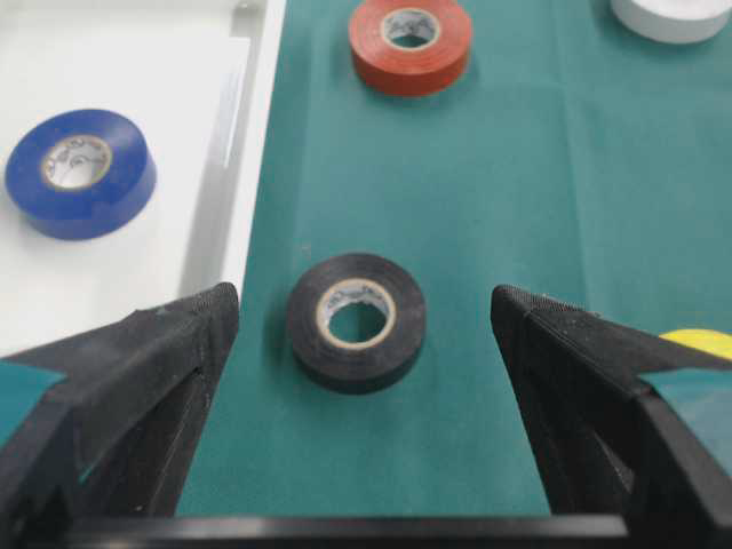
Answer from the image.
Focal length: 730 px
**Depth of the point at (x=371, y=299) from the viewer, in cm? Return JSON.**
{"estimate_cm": 35.2}

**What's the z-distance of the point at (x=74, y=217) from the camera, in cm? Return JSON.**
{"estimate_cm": 36.6}

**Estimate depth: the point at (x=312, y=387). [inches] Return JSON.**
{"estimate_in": 13.4}

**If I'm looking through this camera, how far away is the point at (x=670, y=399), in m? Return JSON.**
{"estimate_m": 0.094}

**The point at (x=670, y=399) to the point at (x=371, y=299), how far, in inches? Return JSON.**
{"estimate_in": 10.3}

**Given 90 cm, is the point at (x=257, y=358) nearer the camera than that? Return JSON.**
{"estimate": true}

